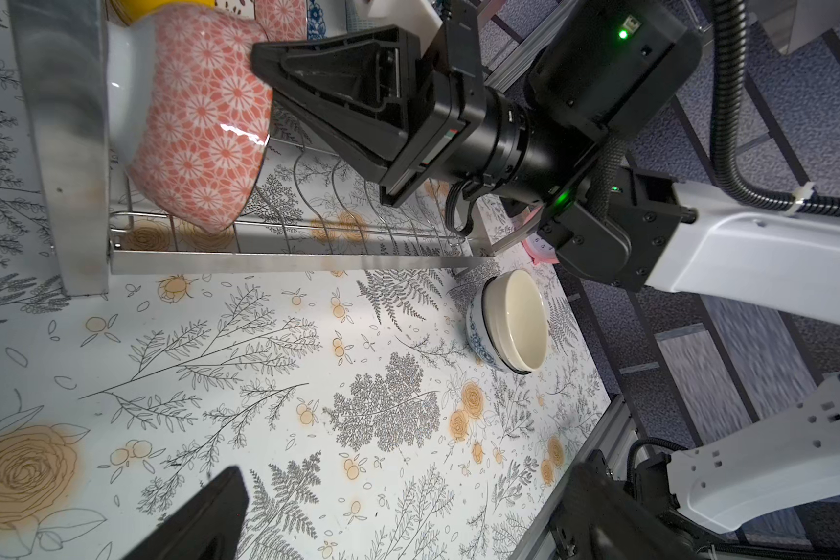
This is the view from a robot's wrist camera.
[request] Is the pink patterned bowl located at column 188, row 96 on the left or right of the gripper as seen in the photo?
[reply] Left
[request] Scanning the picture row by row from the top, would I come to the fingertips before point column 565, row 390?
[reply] No
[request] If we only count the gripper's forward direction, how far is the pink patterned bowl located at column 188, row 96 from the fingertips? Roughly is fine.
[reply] 4 inches
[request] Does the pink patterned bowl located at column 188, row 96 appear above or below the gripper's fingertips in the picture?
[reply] Above
